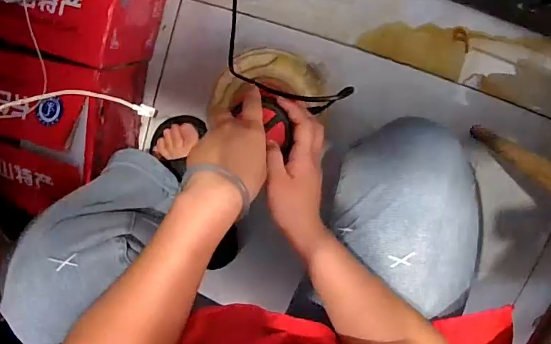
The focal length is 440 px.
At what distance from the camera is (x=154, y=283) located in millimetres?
337

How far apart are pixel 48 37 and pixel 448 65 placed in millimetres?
630

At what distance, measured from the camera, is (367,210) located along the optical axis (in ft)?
1.538

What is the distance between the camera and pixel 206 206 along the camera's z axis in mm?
351

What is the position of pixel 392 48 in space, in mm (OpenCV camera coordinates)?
(187, -191, 655)

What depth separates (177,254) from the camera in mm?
345

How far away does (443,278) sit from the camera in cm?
45.0

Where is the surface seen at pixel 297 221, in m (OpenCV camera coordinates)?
(0.022, 0.049, 0.438)

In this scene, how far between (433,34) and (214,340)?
56.2 cm

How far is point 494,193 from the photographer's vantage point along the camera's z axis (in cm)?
73.1

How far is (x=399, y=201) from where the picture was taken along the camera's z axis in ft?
1.516

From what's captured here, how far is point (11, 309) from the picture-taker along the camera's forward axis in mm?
336

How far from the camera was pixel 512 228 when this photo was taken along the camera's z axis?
0.764 metres

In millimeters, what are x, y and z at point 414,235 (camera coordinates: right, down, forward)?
(148, 71, 450)
